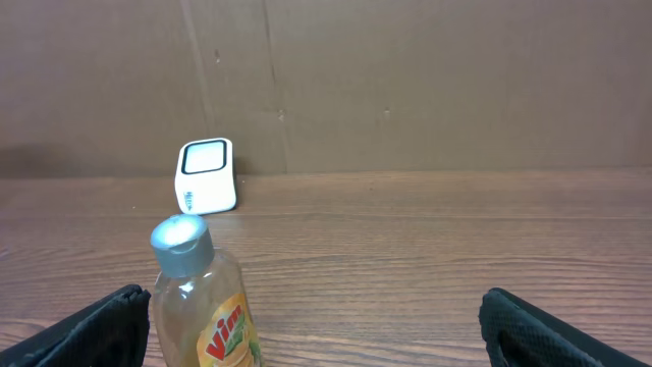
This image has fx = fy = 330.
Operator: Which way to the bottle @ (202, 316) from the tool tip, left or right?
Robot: left
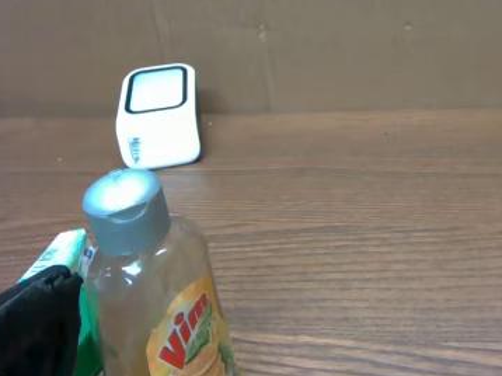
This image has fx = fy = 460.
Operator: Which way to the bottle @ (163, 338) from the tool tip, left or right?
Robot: left
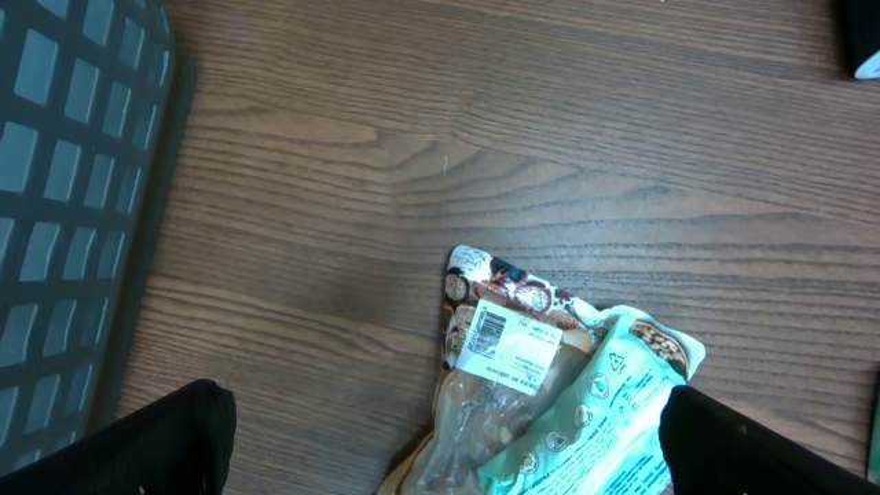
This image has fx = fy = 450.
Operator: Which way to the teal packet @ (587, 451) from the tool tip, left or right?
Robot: right
